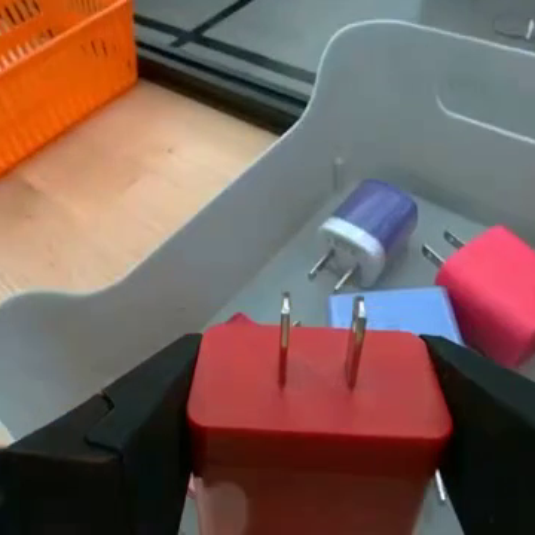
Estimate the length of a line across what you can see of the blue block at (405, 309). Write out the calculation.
Real size ≈ 4.3 cm
Opposite edges: (330, 299), (453, 316)
Apparent size = √((453 − 330)² + (316 − 299)²) = 124 px
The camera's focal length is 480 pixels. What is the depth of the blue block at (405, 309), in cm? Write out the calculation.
Distance from the camera = focal length × real size / apparent size = 480 × 4.3 / 124 = 16.6 cm
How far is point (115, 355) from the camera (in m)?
0.168
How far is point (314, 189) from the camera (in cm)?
22.3
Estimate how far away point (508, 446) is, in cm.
6.8
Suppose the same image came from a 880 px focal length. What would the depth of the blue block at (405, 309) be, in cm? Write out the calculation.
Distance from the camera = focal length × real size / apparent size = 880 × 4.3 / 124 = 30.5 cm
